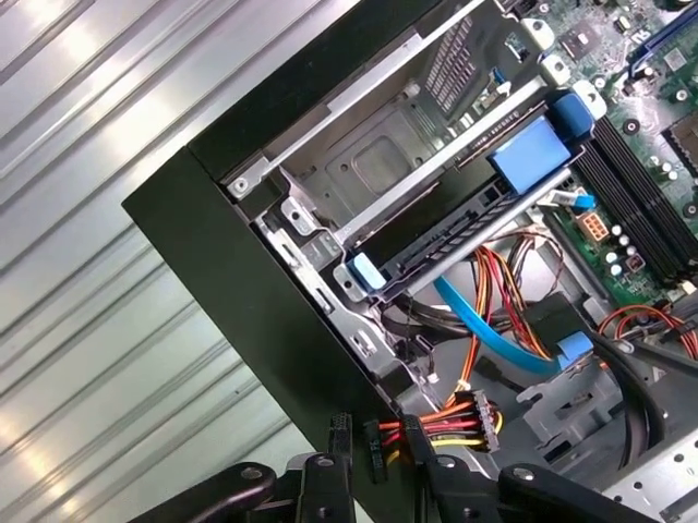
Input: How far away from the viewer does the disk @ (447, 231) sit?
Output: 18.4 centimetres.
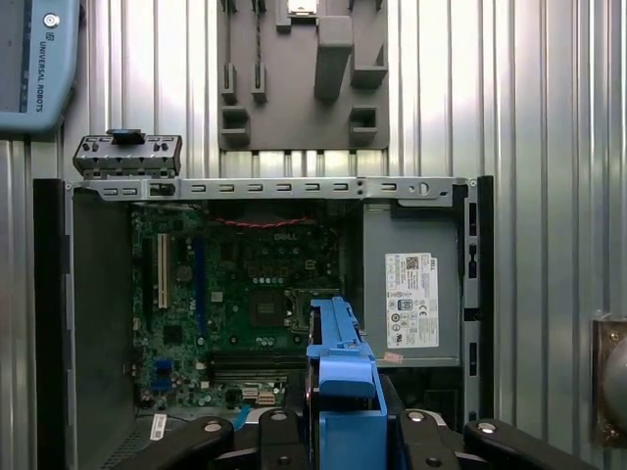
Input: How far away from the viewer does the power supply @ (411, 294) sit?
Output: 31.6 centimetres.
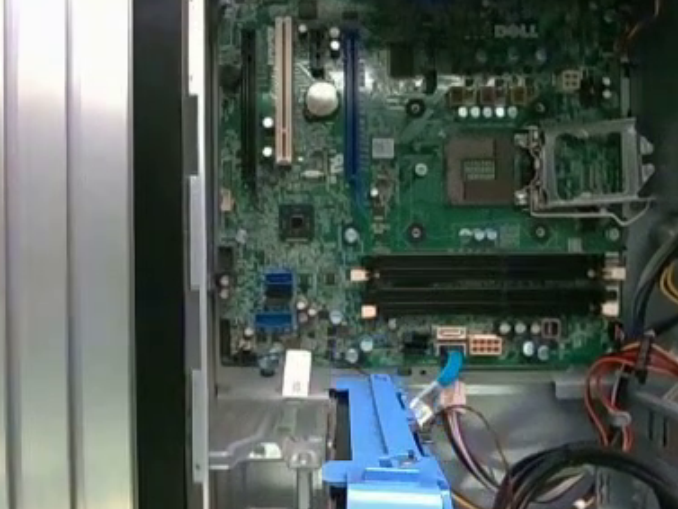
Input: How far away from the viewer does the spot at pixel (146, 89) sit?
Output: 27.2 centimetres.
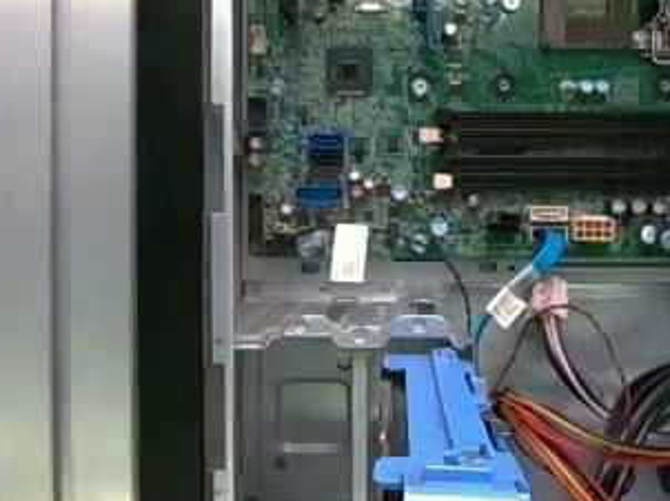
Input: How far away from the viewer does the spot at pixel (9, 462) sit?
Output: 44.3 centimetres.
